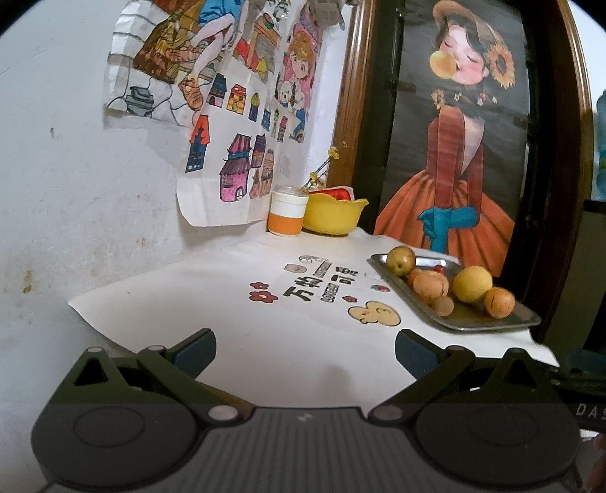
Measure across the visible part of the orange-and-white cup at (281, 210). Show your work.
Physical span ≈ 7.7 cm
Edge pixels: (269, 208), (304, 214)
Span in the image = sqrt((304 - 269)^2 + (214 - 208)^2) = 36 px
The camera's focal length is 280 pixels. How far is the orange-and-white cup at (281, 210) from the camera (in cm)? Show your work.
Depth = focal length * physical span / span in the image = 280 * 7.7 / 36 = 59.9 cm
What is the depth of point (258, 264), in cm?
40.3
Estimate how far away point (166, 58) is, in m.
0.219
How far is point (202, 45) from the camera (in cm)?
25.9
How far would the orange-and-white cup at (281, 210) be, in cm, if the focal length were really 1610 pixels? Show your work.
Depth = focal length * physical span / span in the image = 1610 * 7.7 / 36 = 344.4 cm
